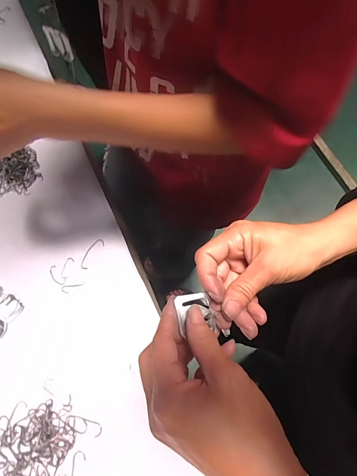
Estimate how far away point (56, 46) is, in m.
0.319
